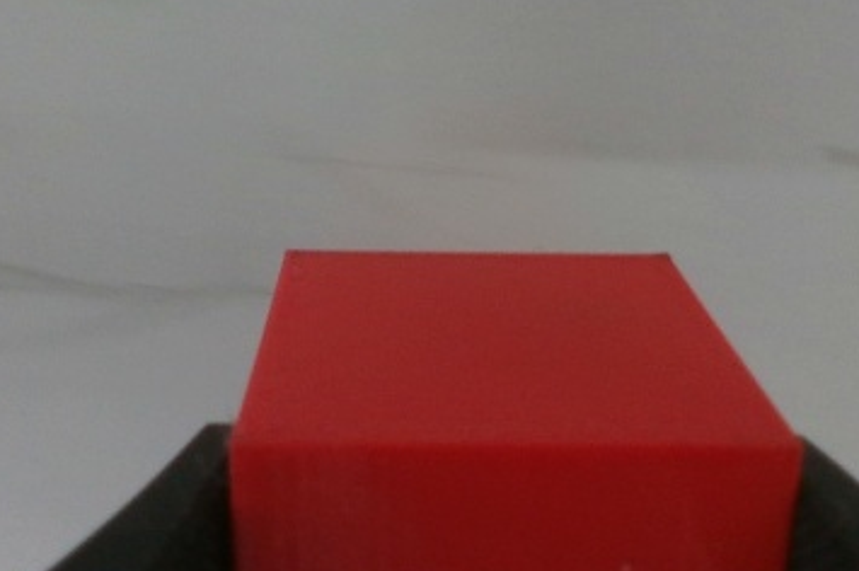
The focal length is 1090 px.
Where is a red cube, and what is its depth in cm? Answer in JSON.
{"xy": [519, 448], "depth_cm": 10.7}
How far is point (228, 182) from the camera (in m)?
0.20
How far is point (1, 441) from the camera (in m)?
0.22
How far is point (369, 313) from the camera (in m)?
0.14
